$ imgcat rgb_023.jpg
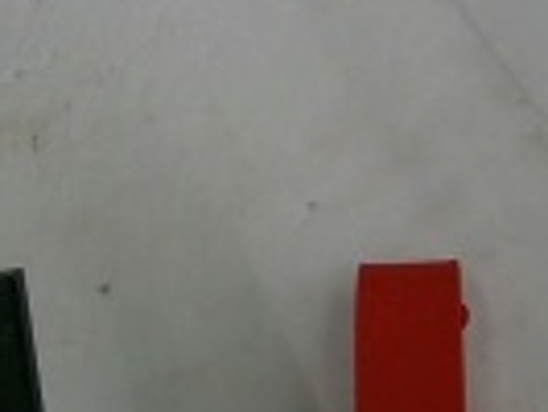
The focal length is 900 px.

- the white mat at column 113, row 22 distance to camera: 0.173 m
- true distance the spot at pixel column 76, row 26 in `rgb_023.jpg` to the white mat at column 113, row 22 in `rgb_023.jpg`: 0.007 m
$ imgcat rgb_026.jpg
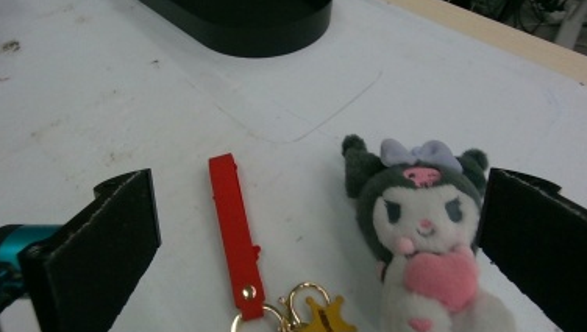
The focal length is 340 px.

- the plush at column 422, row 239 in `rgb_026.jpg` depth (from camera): 0.161 m
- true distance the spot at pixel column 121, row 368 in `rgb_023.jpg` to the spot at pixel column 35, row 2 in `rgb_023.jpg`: 0.072 m
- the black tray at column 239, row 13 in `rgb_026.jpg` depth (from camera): 0.366 m
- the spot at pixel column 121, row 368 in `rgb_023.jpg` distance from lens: 0.151 m
